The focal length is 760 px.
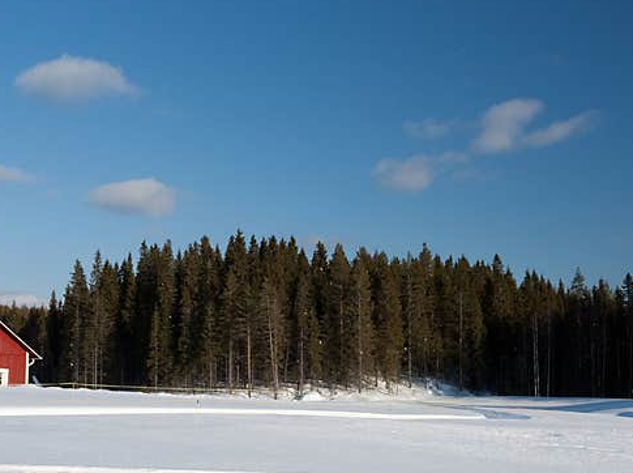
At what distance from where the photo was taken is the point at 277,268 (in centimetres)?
7442

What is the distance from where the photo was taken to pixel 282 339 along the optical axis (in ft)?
223

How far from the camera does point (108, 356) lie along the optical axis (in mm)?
79544

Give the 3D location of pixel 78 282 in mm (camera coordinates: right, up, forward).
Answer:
(-24667, -5031, 80921)

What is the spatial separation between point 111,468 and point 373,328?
57.6m

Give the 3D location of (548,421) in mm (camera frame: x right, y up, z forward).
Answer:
(10634, -8467, 33494)

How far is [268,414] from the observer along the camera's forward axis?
31.7 metres

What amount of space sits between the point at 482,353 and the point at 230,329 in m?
27.2

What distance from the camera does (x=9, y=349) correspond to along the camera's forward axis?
4953 cm

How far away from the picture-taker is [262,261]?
261 feet

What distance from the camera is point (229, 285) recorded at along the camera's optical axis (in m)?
68.4

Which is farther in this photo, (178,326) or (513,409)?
(178,326)

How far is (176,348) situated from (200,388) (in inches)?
219

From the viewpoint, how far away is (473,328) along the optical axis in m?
77.8

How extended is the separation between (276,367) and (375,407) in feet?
69.9

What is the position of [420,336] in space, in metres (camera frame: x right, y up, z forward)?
(10.58, -10.18, 75.69)

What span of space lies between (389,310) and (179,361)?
20676mm

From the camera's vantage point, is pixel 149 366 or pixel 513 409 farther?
pixel 149 366

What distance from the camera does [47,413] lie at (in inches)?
1174

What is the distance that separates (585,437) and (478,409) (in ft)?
74.4
